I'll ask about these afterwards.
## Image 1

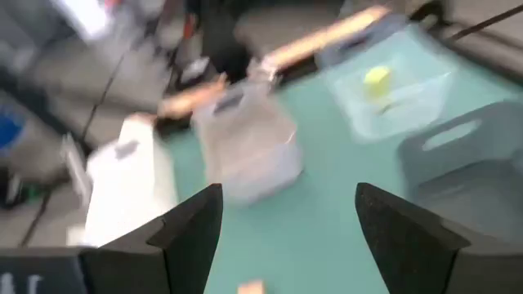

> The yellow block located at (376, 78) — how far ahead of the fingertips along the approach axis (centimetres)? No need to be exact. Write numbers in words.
Twenty-nine centimetres
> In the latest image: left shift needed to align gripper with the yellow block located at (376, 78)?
No
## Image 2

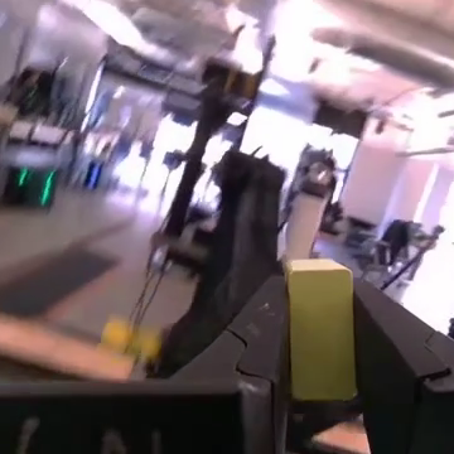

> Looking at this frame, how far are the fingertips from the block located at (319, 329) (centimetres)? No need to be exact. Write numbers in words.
Two centimetres
